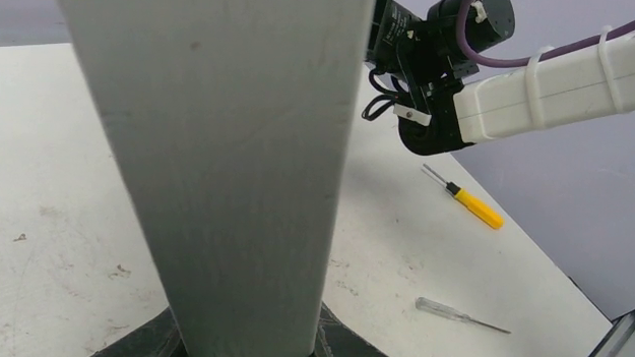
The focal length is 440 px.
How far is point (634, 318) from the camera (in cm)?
65.2
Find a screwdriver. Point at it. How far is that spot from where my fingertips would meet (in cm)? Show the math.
Where the fingertips would meet: pixel (255, 292), depth ≈ 14.9 cm
Screwdriver: pixel (462, 196), depth ≈ 66.7 cm
Ahead = object depth - fingertip depth = 66.7 - 14.9 = 51.8 cm
Right of the fingertips ≈ 29.7 cm
Down from the fingertips ≈ -8.6 cm
Straight-line distance = √(ahead² + right² + down²) = √(51.8² + 29.7² + (-8.6)²) = 60.3 cm
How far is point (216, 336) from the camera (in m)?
0.083
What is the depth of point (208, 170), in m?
0.060
